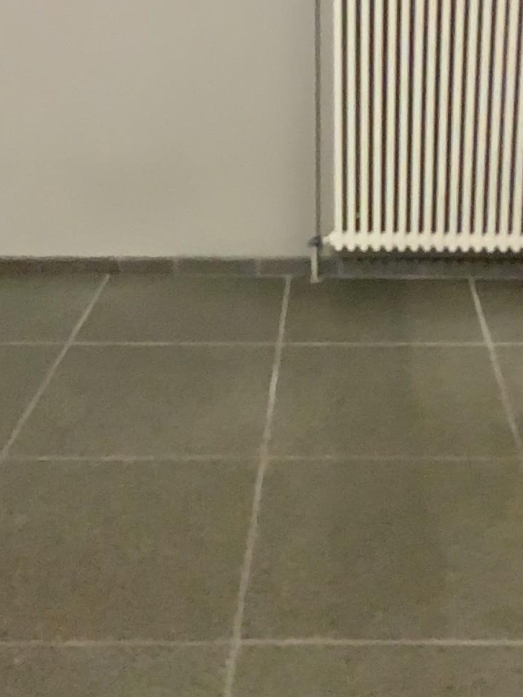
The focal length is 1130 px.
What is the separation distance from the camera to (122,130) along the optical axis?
4073 millimetres

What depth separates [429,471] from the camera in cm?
289

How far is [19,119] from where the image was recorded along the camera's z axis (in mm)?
4085

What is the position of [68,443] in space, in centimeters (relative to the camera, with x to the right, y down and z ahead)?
(-51, 25, 309)

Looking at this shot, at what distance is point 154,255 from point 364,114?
38.8 inches

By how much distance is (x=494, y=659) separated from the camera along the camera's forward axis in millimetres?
2222

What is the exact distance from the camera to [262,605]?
7.91 ft

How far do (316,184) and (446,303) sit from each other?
0.65 meters

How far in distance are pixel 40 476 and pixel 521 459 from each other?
1219mm

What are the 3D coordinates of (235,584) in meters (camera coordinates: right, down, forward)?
(-0.05, 0.50, 2.49)

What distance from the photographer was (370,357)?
3.54m

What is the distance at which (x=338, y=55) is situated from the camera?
3776 millimetres

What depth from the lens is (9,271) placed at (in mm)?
4294

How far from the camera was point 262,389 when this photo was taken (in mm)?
3358

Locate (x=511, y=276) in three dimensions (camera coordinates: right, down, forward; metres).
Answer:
(0.91, -0.26, 4.08)
